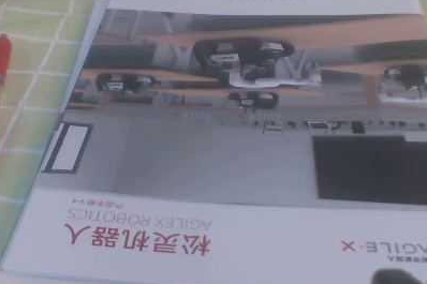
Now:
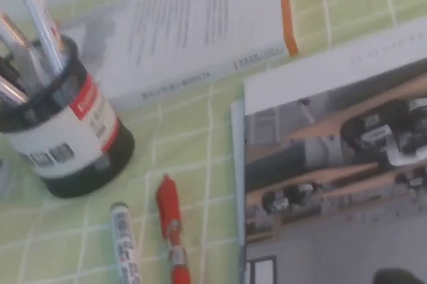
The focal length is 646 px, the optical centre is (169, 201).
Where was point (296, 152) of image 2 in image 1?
[146, 50]
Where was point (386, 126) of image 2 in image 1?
[236, 55]
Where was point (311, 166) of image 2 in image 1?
[156, 65]
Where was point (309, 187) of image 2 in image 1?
[148, 80]
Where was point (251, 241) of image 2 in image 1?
[73, 107]
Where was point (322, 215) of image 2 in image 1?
[151, 105]
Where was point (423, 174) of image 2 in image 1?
[255, 98]
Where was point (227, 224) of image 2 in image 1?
[53, 95]
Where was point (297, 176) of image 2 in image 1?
[140, 69]
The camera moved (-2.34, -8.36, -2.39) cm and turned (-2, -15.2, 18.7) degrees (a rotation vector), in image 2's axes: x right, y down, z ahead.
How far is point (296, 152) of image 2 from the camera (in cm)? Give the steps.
In image 1: (146, 50)
Lens distortion: small
With the camera's turn undone = (146, 50) rotated by (2, 15.2, -18.7) degrees = (264, 11)
Parallax in y = 11 - 152 = -141 px
Pixels from centre = 11 - 201 = -190 px
Depth = (focal length × move down - pixels from centre × move ahead) / parallax = (646 × (-8.36) - (-190) × (-2.39)) / (-141) = (-5400.56 - 454.1) / (-141) = -5854.66 / (-141) = 41.5 cm
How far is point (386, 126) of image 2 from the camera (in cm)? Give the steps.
In image 1: (236, 55)
Lens distortion: small
With the camera's turn undone = (236, 55) rotated by (2, 15.2, -18.7) degrees = (357, -21)
Parallax in y = -21 - 126 = -147 px
Pixels from centre = -21 - 201 = -222 px
Depth = (focal length × move down - pixels from centre × move ahead) / parallax = (646 × (-8.36) - (-222) × (-2.39)) / (-147) = (-5400.56 - 530.58) / (-147) = -5931.14 / (-147) = 40.3 cm
